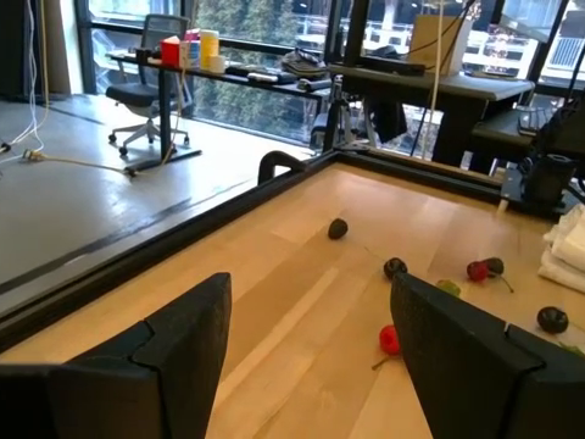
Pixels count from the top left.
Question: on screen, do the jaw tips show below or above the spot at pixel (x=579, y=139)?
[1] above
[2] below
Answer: [2] below

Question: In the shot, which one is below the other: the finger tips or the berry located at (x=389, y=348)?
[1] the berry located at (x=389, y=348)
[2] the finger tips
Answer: [1] the berry located at (x=389, y=348)

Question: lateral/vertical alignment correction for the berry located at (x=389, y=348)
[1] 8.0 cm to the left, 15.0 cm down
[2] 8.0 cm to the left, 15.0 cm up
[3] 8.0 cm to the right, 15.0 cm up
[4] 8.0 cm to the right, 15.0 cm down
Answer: [4] 8.0 cm to the right, 15.0 cm down

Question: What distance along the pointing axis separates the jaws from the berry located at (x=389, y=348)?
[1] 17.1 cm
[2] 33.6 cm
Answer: [1] 17.1 cm

